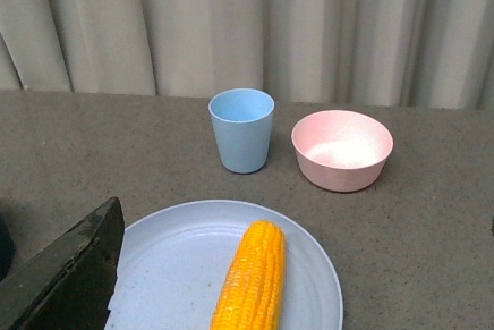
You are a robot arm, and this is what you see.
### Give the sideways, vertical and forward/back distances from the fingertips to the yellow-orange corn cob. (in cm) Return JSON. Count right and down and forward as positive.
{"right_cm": -2.1, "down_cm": 22.5, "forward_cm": 12.7}

